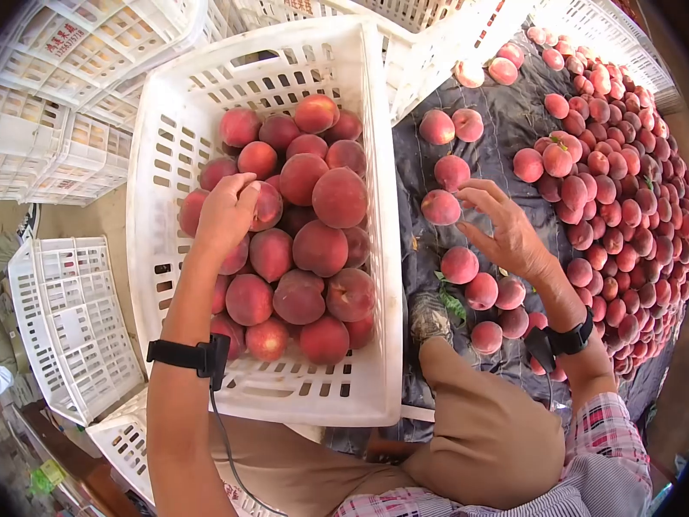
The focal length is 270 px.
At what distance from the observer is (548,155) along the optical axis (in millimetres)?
420

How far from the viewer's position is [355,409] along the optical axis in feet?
0.904

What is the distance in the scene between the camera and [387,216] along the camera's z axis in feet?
0.807

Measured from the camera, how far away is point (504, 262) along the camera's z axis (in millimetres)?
261

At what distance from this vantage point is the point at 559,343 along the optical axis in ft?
0.793

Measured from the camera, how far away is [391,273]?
0.816 feet

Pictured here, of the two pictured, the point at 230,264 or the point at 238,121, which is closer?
the point at 230,264

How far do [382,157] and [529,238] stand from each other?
0.188 metres

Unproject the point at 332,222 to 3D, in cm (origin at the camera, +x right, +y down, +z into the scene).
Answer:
(-1.4, -4.5, 32.7)

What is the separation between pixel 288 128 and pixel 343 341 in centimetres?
37.2

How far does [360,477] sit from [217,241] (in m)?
0.429

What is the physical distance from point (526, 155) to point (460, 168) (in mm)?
199

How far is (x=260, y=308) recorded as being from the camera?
0.371m

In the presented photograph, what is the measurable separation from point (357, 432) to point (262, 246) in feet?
1.739

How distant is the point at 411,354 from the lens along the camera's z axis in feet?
1.864

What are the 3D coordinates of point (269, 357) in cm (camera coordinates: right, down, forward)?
(-11.8, 15.7, 38.6)

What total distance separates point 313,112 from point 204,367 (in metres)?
0.401

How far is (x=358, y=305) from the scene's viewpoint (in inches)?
14.09

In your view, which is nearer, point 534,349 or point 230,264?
point 534,349

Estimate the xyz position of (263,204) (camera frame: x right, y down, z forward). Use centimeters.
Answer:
(-11.5, -7.7, 36.0)

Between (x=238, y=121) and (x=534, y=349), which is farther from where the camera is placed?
(x=238, y=121)

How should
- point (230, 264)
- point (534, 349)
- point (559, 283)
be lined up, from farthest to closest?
1. point (230, 264)
2. point (534, 349)
3. point (559, 283)

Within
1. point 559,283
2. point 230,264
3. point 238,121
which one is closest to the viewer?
point 559,283
